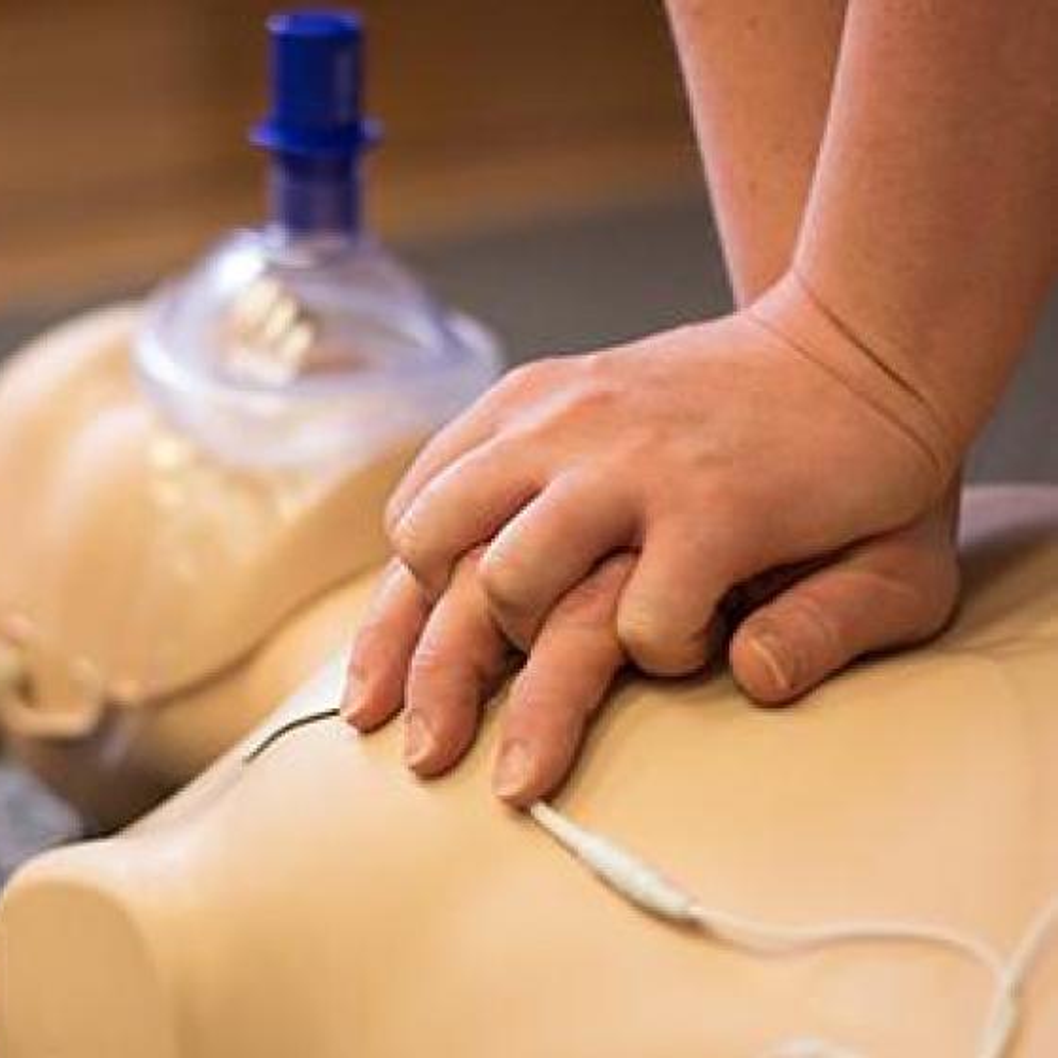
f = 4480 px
Query: longest dimension the white plastic connector at (618, 868)
(in millimetres) Leave out the unit.
Result: 41
Query: Measure the width of the white plastic connector at (618, 868) from the image. (in millimetres) Leave out the unit.
Result: 8
Query: How far is the transparent mask dome from where the picture was taken in millimetres? Leave out the unit.
Result: 1281
Query: How much distance lies between the transparent mask dome at (307, 350) and the white plastic connector at (618, 868), point to point in millimetres? Leave out the unit.
Result: 380
